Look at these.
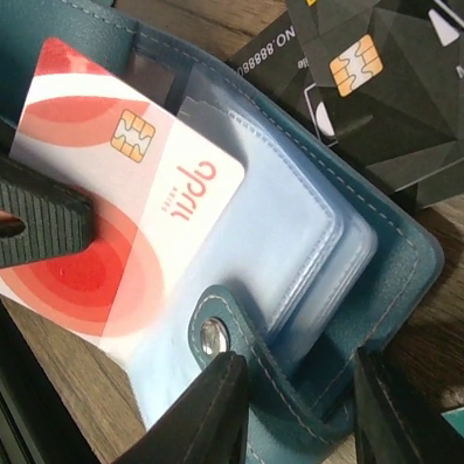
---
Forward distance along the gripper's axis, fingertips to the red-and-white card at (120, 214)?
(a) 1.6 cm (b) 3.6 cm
(b)

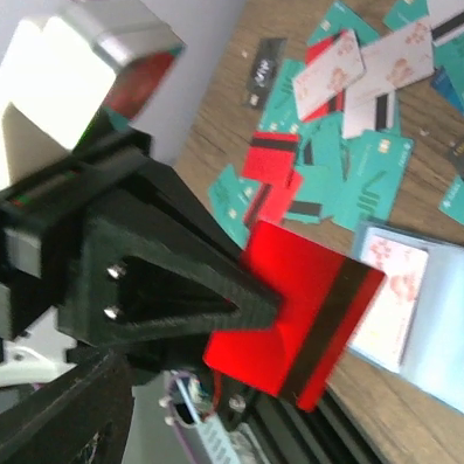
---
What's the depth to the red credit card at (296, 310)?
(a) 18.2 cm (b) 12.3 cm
(a)

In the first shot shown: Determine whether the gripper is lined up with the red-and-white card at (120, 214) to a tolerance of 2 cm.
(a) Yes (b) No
(b)

